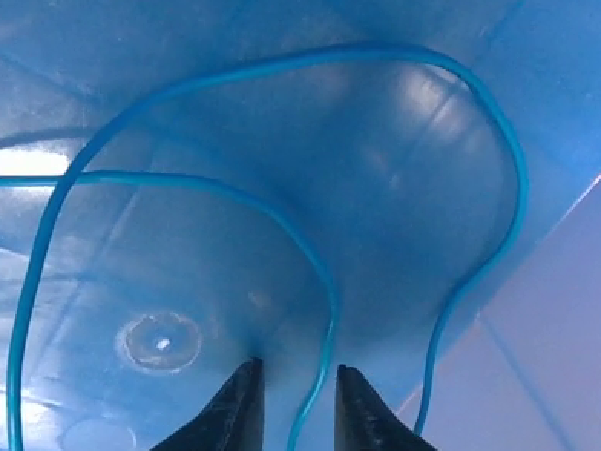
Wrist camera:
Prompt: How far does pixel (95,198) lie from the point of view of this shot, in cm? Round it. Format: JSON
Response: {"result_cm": 12}

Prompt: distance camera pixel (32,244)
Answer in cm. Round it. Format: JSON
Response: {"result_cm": 12}

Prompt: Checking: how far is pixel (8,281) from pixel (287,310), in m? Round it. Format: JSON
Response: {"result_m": 0.06}

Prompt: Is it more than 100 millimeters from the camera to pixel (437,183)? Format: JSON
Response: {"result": true}

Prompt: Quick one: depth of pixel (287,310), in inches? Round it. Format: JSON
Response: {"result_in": 6}

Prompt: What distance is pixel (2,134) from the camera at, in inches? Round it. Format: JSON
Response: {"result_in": 4}

